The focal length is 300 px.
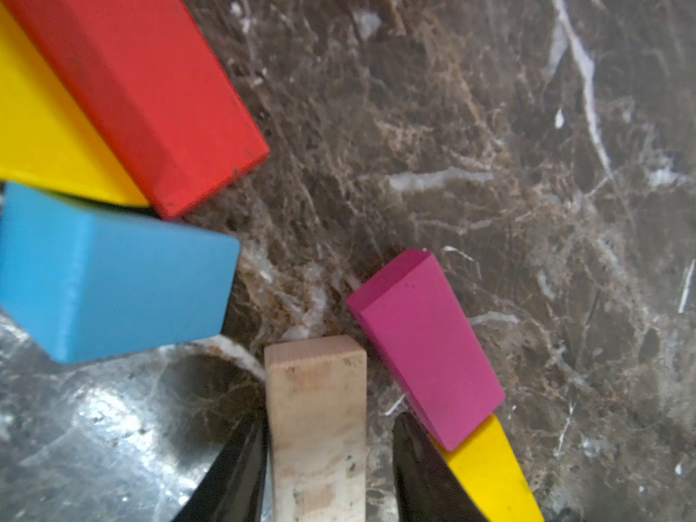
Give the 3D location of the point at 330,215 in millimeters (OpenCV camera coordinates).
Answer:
(-6, -14, 95)

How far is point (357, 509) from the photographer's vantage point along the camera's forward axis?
9.6 cm

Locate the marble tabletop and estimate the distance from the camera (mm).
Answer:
(505, 153), 116 mm

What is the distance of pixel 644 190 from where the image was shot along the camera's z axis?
14.5 centimetres

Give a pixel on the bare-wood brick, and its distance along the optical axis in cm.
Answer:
(316, 428), 8.7 cm

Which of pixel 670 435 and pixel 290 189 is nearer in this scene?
pixel 290 189

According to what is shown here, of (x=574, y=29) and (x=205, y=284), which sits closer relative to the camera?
(x=205, y=284)

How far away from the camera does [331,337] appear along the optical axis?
0.323ft

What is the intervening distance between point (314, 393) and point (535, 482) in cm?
13.0

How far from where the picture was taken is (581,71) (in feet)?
0.402

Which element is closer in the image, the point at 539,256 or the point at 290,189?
the point at 290,189

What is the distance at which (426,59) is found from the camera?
100 mm

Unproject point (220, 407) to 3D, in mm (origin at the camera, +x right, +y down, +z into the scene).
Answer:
(-40, 43, 91)

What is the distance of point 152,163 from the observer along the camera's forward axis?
6.4 centimetres

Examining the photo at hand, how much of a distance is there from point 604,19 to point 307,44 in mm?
121

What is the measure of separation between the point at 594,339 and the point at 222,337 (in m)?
0.163

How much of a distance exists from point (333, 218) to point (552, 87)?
98mm

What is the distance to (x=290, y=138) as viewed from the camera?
0.088 m

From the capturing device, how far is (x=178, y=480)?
9.0cm
